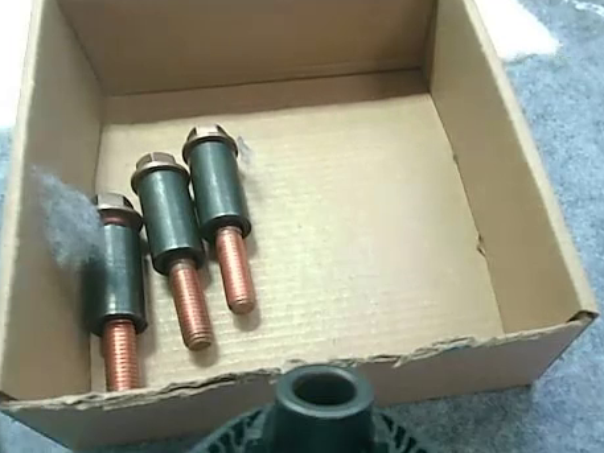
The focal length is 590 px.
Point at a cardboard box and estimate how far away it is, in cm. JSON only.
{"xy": [414, 260], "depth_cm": 22.0}
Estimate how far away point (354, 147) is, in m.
0.244
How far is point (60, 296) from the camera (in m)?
0.178
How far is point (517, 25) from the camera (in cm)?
28.7
